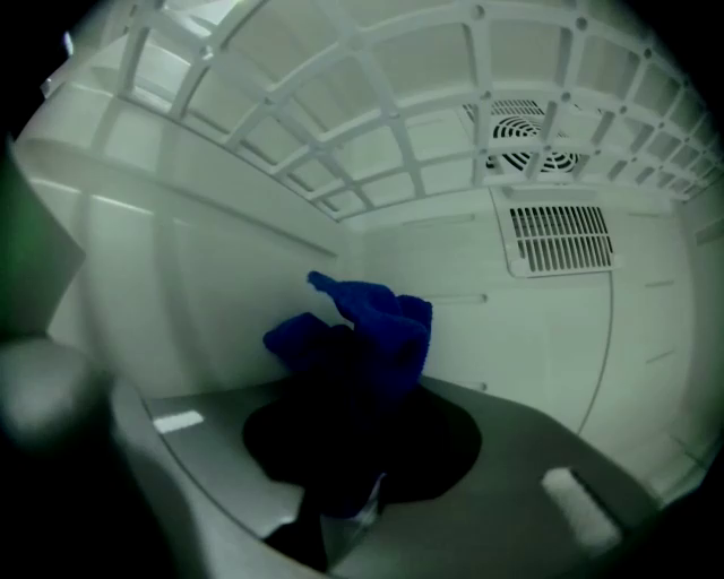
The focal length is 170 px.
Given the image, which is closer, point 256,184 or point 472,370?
point 256,184

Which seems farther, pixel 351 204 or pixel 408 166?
pixel 351 204

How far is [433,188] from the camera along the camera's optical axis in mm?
94

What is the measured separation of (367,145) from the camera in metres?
0.155

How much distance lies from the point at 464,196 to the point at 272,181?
0.431 feet

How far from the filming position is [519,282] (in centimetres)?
8.9

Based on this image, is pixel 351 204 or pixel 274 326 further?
pixel 351 204

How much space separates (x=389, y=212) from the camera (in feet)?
0.446

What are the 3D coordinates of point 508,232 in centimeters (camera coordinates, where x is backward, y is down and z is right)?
(-9.5, -3.7, 10.0)

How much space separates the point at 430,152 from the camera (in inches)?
2.64

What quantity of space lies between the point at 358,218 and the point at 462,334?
4.89 inches

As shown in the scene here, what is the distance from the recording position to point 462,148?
0.199 ft

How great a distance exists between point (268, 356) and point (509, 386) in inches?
5.66

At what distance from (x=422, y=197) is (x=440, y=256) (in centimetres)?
4.2

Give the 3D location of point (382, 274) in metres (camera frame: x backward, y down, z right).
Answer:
(-0.130, -0.009, 0.014)

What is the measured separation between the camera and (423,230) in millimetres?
122

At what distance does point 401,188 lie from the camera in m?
0.130
